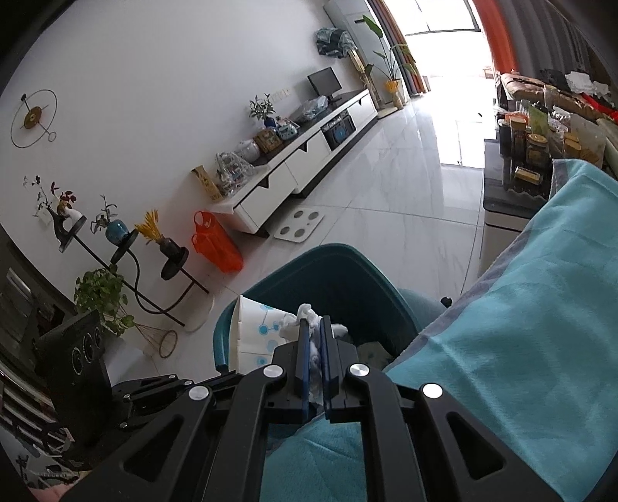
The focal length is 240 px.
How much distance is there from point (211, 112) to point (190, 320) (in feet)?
4.711

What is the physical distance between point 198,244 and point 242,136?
34.72 inches

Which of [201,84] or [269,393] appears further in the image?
[201,84]

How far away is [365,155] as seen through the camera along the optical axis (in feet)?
5.895

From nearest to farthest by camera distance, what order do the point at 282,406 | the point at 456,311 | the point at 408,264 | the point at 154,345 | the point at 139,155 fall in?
1. the point at 282,406
2. the point at 456,311
3. the point at 408,264
4. the point at 139,155
5. the point at 154,345

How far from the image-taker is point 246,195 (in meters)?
1.383

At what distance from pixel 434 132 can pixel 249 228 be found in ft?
5.625

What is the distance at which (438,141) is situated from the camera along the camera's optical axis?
1.544 metres

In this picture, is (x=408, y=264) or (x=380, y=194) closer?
(x=408, y=264)

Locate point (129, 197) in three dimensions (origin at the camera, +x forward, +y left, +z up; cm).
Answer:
(114.0, 111.1, 35.3)

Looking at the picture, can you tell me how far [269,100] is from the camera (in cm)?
168.4

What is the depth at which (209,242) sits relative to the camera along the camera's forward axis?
4.352 feet

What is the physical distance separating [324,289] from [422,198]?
1143mm

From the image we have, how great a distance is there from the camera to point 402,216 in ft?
3.833

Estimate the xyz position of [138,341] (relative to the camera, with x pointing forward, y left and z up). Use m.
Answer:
(1.269, 1.204, -0.607)

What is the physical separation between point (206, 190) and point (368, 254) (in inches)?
42.98

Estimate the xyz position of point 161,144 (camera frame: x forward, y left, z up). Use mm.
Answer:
(1209, 948, 704)

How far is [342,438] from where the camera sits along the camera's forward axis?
9.4 cm

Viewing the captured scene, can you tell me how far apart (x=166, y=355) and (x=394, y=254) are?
4.884 feet

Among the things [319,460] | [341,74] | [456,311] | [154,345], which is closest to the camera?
[319,460]

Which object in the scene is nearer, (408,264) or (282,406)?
(282,406)

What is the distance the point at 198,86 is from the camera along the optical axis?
125.6 cm

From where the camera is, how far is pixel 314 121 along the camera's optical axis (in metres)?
1.717
